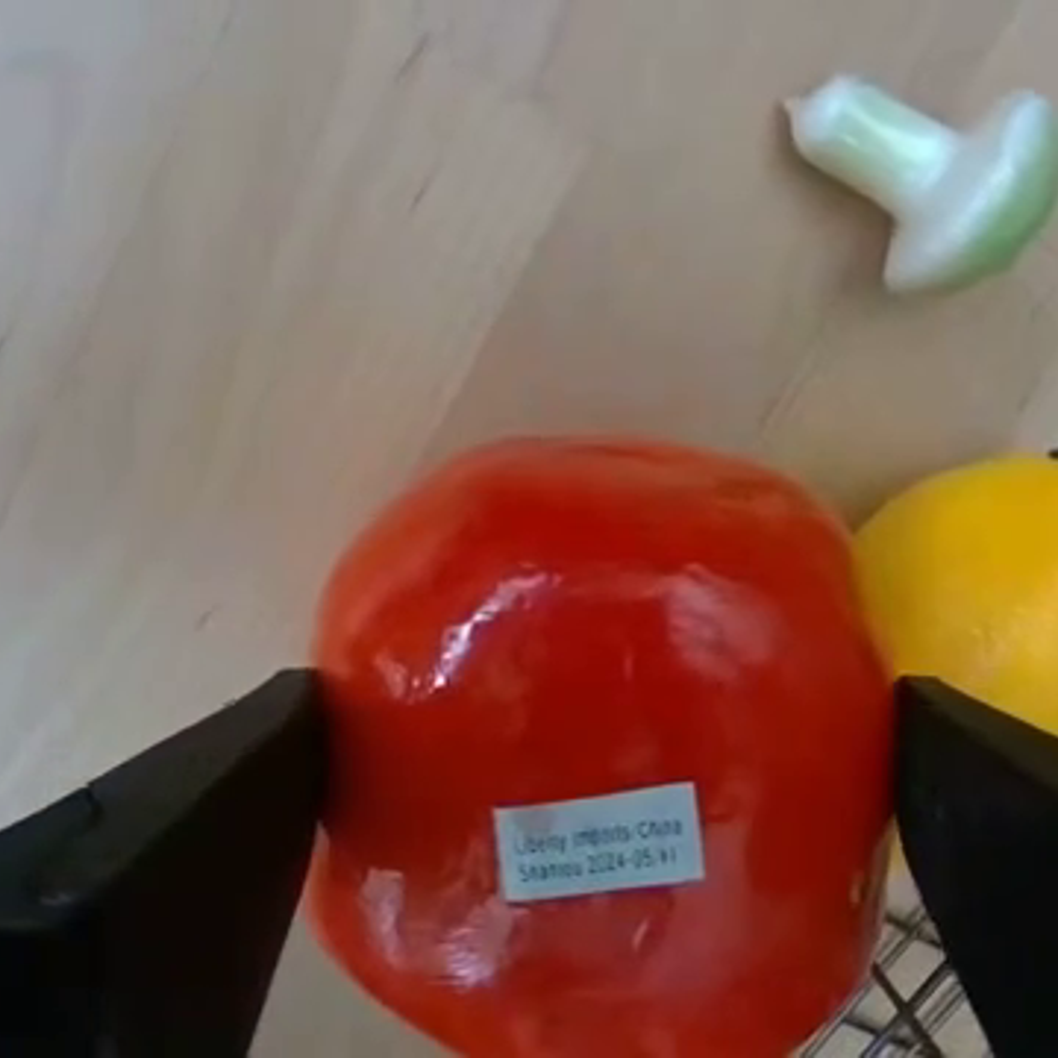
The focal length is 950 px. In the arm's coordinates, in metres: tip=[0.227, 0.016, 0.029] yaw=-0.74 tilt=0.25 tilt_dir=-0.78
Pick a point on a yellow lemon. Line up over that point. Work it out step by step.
Yellow lemon: pixel (1018, 601)
Where the gripper would land: (614, 704)
Offset right in the picture ≈ 0.064 m
Offset up in the picture ≈ 0.001 m
Picture right, in the arm's axes = (cos(yaw), sin(yaw)) = (cos(-0.74), sin(-0.74)) = (0.738, -0.674)
Picture up, in the arm's axes = (-sin(yaw), cos(yaw)) = (0.674, 0.738)
Move = offset right × picture right + offset up × picture up = 0.064 × (0.738, -0.674) + 0.001 × (0.674, 0.738) = (0.048, -0.042) m
Goal = tip + move = (0.227, 0.016) + (0.048, -0.042) = (0.275, -0.026) m
Length of the move = √(0.048² + (-0.042)²) = 0.064 m
Lined up to begin with (within 0.02 m)? 0.064 ≥ 0.02, so no
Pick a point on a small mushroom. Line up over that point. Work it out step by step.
Small mushroom: pixel (930, 177)
Where the gripper would land: (614, 704)
Offset right in the picture ≈ 0.056 m
Offset up in the picture ≈ 0.057 m
Picture right, in the arm's axes = (cos(yaw), sin(yaw)) = (cos(-0.74), sin(-0.74)) = (0.738, -0.674)
Picture up, in the arm's axes = (-sin(yaw), cos(yaw)) = (0.674, 0.738)
Move = offset right × picture right + offset up × picture up = 0.056 × (0.738, -0.674) + 0.057 × (0.674, 0.738) = (0.080, 0.004) m
Goal = tip + move = (0.227, 0.016) + (0.080, 0.004) = (0.307, 0.020) m
Length of the move = √(0.080² + 0.004²) = 0.080 m
Lined up to begin with (within 0.02 m)? 0.080 ≥ 0.02, so no
